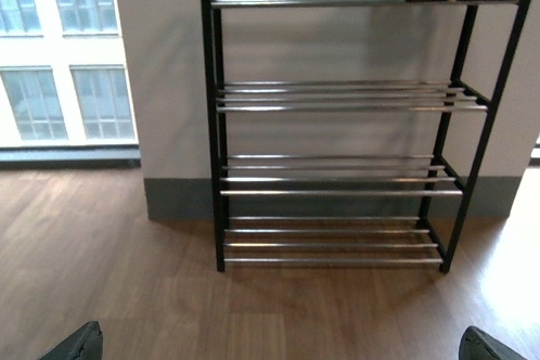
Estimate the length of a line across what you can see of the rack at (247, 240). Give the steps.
Actual size ~ 52.3 cm
Opposite edges: (208, 122), (488, 141)
Size in pixels = sqrt((488 - 208)**2 + (141 - 122)**2) = 281 px
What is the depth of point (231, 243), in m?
1.03
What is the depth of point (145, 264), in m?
0.99
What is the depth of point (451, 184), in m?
1.08
